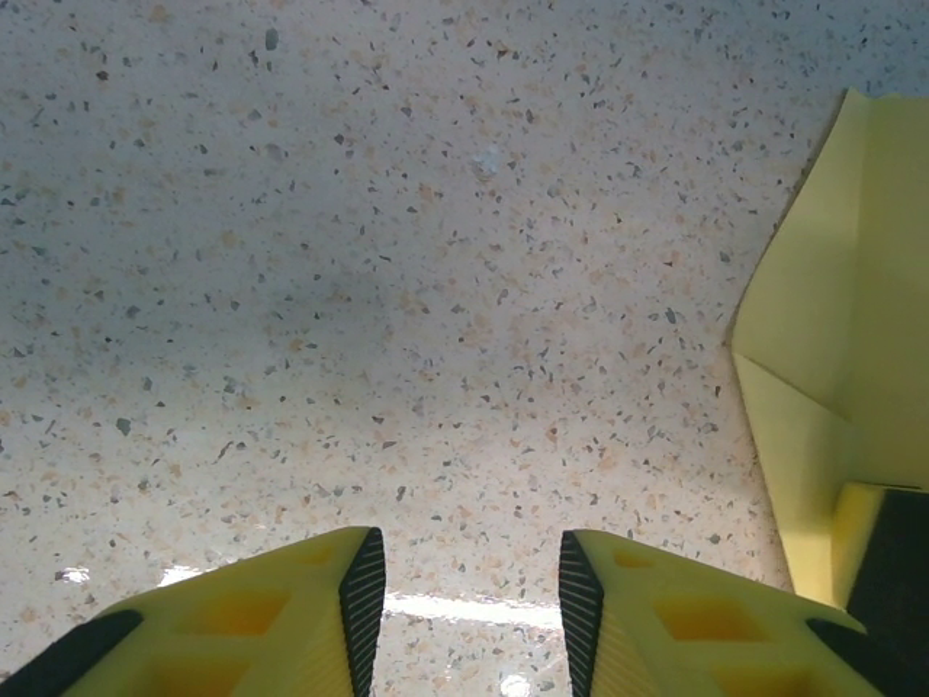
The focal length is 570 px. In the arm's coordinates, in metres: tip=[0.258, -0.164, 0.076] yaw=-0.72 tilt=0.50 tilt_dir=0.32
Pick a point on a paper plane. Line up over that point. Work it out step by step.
Paper plane: pixel (857, 291)
Spot straight below the gripper: (409, 460)
Gap right in the image ≈ 0.153 m
Gap up in the image ≈ 0.049 m
Image right, in the arm's axes = (cos(yaw), sin(yaw)) = (cos(-0.72), sin(-0.72)) = (0.752, -0.659)
Image up, in the arm's axes = (-sin(yaw), cos(yaw)) = (0.659, 0.752)
Move = gap right × image right + gap up × image up = 0.153 × (0.752, -0.659) + 0.049 × (0.659, 0.752) = (0.147, -0.064) m
New position = tip + move = (0.258, -0.164) + (0.147, -0.064) = (0.405, -0.228) m
Distance to move = √(0.147² + (-0.064)²) = 0.160 m
Lined up already (within 0.02 m)? 0.160 ≥ 0.02, so no
